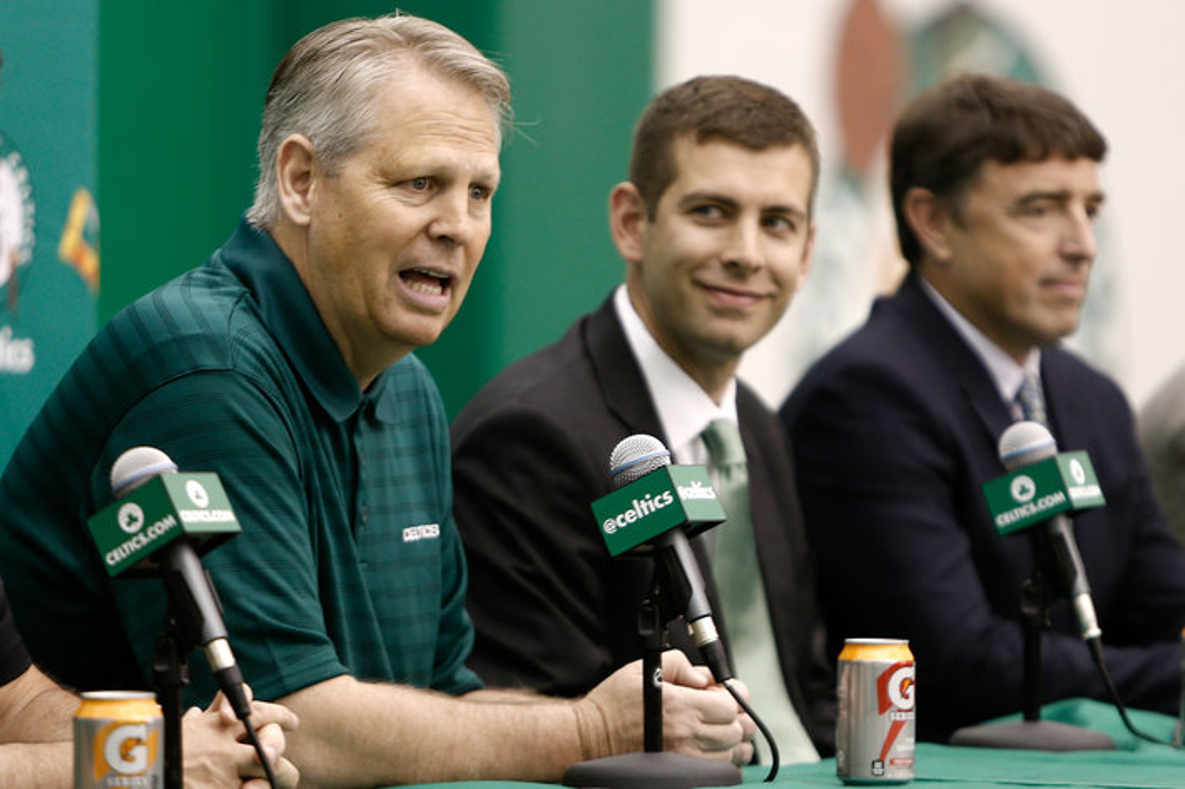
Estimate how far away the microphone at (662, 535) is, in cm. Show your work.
Edges: (629, 436), (728, 682)
True size across the line of sight ≈ 33.8 cm
Size in pixels = sqrt((728 - 629)^2 + (682 - 436)^2) = 265 px
Focal length ≈ 3830 px
Distance = focal length * true size / size in pixels = 3830 * 33.8 / 265 = 488.5 cm
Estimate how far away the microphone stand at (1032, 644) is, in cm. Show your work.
Edges: (1043, 531), (1043, 751)
True size across the line of sight ≈ 37.5 cm
Size in pixels = 751 - 531 = 220 px
Distance = focal length * true size / size in pixels = 3830 * 37.5 / 220 = 652.8 cm
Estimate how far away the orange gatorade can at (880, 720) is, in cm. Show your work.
Edges: (875, 639), (875, 784)
True size across the line of sight ≈ 20.1 cm
Size in pixels = 784 - 639 = 145 px
Distance = focal length * true size / size in pixels = 3830 * 20.1 / 145 = 530.9 cm
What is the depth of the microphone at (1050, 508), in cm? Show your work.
Edges: (1016, 422), (1096, 637)
True size across the line of sight ≈ 37.3 cm
Size in pixels = sqrt((1096 - 1016)^2 + (637 - 422)^2) = 229 px
Distance = focal length * true size / size in pixels = 3830 * 37.3 / 229 = 623.8 cm
